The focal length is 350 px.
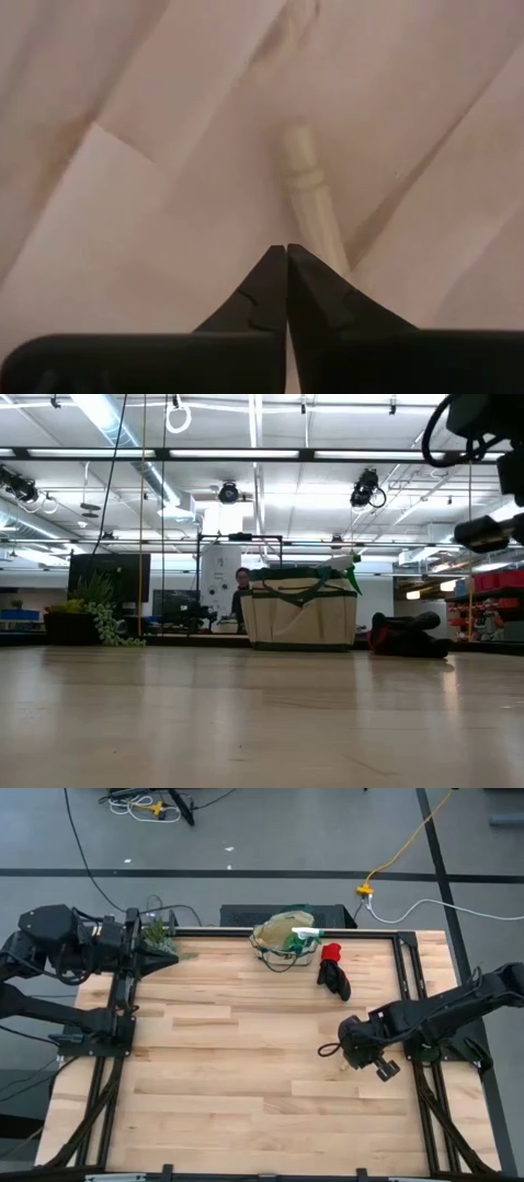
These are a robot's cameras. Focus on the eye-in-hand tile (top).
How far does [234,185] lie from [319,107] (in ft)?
0.170

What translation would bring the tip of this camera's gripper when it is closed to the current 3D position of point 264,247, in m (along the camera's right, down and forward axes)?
(-0.006, 0.004, 0.058)

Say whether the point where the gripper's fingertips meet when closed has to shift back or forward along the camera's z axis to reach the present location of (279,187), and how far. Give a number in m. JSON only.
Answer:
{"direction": "forward", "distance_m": 0.054}

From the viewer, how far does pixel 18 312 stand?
0.573 feet

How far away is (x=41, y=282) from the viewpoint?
17.2 cm

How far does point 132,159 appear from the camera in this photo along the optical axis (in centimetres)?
16.2

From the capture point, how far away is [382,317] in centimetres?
6.4

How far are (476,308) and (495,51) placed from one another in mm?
117

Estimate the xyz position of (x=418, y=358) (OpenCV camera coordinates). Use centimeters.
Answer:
(1.7, 1.7, 3.8)

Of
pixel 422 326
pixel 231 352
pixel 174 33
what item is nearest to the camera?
pixel 231 352

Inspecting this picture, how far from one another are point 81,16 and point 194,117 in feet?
0.216

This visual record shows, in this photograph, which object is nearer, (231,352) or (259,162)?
(231,352)

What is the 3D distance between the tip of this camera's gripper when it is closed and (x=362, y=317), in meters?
0.047

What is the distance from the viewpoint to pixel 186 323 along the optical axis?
174 millimetres

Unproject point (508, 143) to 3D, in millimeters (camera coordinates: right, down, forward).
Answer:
(109, -23, 158)

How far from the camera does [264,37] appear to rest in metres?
0.153

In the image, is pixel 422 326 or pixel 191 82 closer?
pixel 191 82

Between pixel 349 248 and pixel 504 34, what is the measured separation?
0.112 metres

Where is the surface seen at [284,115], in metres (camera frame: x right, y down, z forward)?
(0.010, -0.036, 0.158)

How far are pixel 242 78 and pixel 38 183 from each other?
0.108m

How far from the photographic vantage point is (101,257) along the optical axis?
0.169 m

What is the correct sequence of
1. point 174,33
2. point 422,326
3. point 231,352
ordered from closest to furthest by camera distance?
point 231,352
point 174,33
point 422,326

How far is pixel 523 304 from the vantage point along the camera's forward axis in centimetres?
17.0

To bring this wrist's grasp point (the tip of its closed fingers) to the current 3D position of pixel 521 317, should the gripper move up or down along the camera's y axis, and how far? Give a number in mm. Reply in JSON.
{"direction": "down", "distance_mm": 38}

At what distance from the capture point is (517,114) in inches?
6.16

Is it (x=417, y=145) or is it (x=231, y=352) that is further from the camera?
(x=417, y=145)

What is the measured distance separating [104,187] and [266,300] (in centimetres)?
12.4
